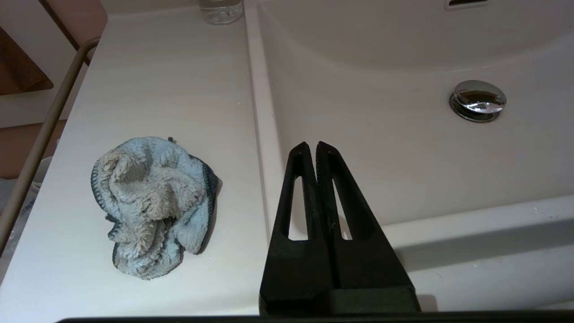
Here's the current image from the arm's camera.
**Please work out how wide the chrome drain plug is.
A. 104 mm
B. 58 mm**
B

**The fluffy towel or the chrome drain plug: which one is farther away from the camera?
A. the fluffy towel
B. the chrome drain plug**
B

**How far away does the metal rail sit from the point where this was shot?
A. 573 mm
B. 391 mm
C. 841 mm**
B

